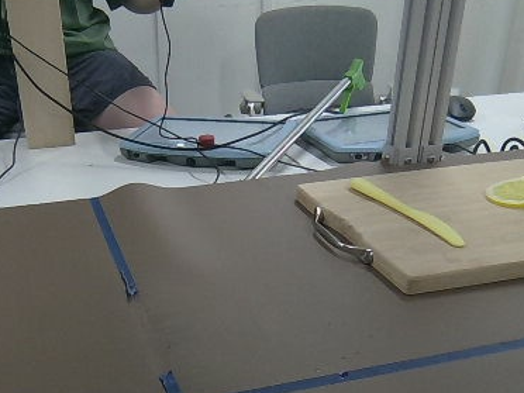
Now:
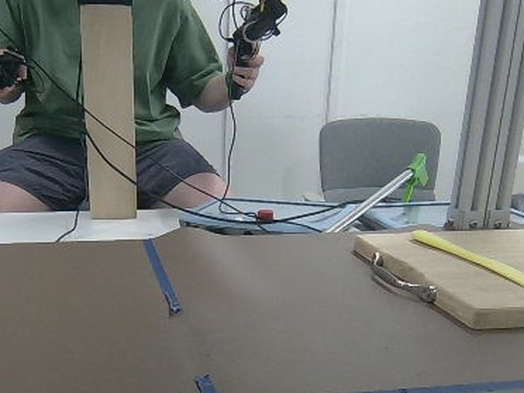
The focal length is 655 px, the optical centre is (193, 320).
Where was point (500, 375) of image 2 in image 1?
[430, 347]
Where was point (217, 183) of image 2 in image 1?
[154, 98]
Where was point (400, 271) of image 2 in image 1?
[340, 228]
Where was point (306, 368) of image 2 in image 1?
[259, 354]
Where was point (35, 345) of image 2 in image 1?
[6, 347]
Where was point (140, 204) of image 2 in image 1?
[77, 129]
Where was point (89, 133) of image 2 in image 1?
[18, 59]
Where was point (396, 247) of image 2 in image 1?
[336, 199]
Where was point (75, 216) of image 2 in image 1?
[13, 147]
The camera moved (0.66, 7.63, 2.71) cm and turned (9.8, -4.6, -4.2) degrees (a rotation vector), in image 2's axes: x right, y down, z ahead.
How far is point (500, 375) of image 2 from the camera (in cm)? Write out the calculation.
In image 1: (430, 347)
Lens distortion: small
Without the rotation = (430, 347) rotated by (-9.8, 4.6, 4.2) degrees = (491, 485)
Parallax in y = 485 - 375 = 110 px
Pixels from centre = 485 - 320 = 165 px
Depth = (focal length * move down - pixels from centre * move ahead) / parallax = (655 * 7.63 - 165 * 2.71) / 110 = (4997.65 - 447.15) / 110 = 4550.5 / 110 = 41.4 cm
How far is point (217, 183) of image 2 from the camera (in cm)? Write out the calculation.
In image 1: (154, 98)
Lens distortion: small
Without the rotation = (154, 98) rotated by (-9.8, 4.6, 4.2) degrees = (219, 217)
Parallax in y = 217 - 183 = 34 px
Pixels from centre = 217 - 320 = -103 px
Depth = (focal length * move down - pixels from centre * move ahead) / parallax = (655 * 7.63 - (-103) * 2.71) / 34 = (4997.65 - (-279.13)) / 34 = 5276.78 / 34 = 155.2 cm
